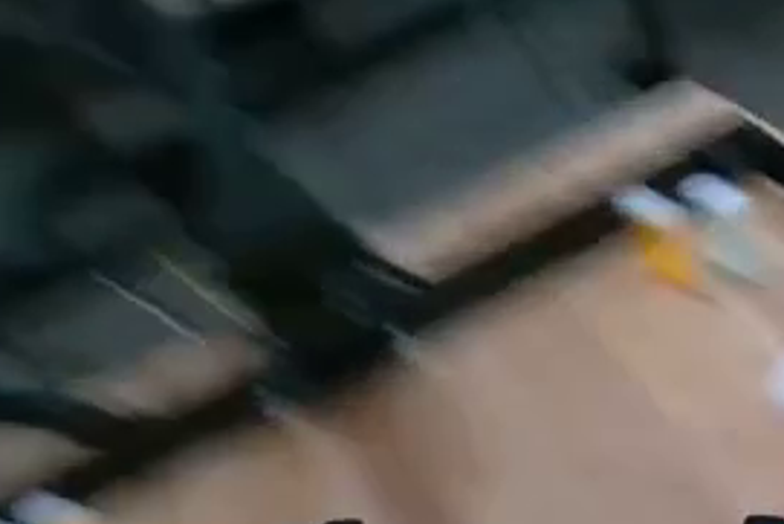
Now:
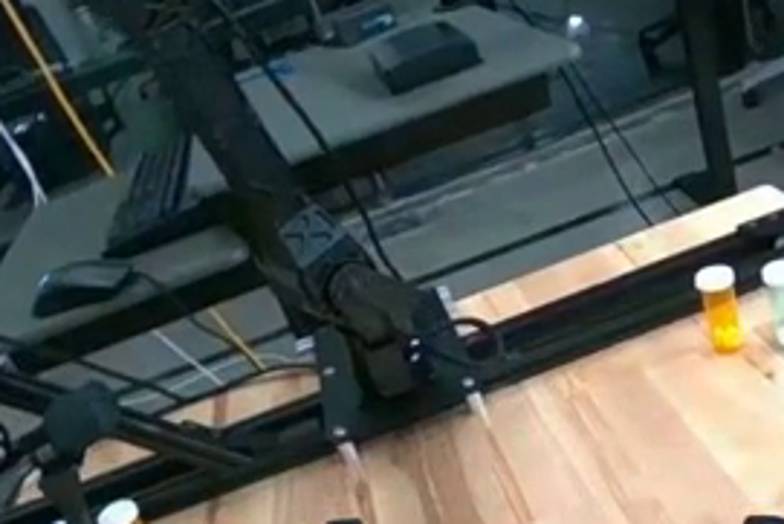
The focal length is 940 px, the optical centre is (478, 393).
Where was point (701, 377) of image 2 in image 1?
[646, 317]
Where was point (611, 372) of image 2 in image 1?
[552, 315]
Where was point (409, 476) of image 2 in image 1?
[355, 446]
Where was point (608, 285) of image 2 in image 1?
[545, 217]
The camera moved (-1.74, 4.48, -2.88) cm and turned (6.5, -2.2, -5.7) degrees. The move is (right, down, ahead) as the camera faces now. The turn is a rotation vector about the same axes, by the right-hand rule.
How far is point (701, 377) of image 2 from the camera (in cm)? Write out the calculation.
Same point in image 1: (646, 317)
Lens distortion: small
Corrected for the turn = (646, 317) rotated by (-6.5, 2.2, 5.7) degrees = (685, 442)
Disparity in y = 442 - 377 = 65 px
Pixels from centre = 442 - 393 = 49 px
Depth = (focal length * move down - pixels from centre * move ahead) / disparity = (940 * 4.48 - 49 * (-2.88)) / 65 = (4211.2 - (-141.12)) / 65 = 4352.32 / 65 = 67.0 cm
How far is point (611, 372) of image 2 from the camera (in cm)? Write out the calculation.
Same point in image 1: (552, 315)
Lens distortion: small
Corrected for the turn = (552, 315) rotated by (-6.5, 2.2, 5.7) degrees = (590, 431)
Disparity in y = 431 - 372 = 59 px
Pixels from centre = 431 - 393 = 38 px
Depth = (focal length * move down - pixels from centre * move ahead) / disparity = (940 * 4.48 - 38 * (-2.88)) / 59 = (4211.2 - (-109.44)) / 59 = 4320.64 / 59 = 73.2 cm
